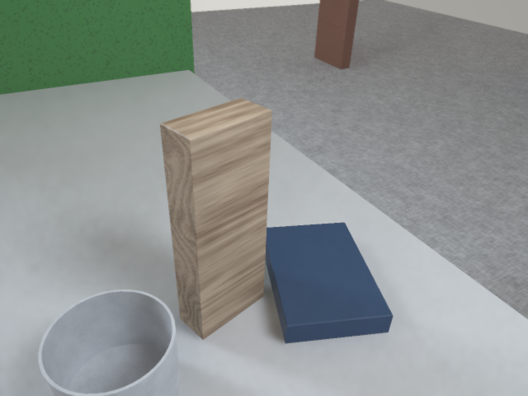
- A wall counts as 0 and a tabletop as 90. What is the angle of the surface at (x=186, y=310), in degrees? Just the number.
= 0
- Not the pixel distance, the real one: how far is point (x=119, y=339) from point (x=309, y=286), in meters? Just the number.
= 0.156
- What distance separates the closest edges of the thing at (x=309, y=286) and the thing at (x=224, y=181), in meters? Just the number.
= 0.009
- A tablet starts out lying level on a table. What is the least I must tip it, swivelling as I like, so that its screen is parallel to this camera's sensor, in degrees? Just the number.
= 57
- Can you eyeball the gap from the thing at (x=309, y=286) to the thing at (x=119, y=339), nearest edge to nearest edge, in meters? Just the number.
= 0.084
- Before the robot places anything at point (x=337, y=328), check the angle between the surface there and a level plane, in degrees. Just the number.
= 90
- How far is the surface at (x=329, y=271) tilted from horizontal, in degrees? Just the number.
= 0
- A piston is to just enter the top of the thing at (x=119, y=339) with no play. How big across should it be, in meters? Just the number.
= 0.077
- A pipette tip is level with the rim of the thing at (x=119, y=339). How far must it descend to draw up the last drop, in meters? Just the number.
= 0.054
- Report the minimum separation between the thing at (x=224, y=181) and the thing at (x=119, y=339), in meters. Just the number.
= 0.028
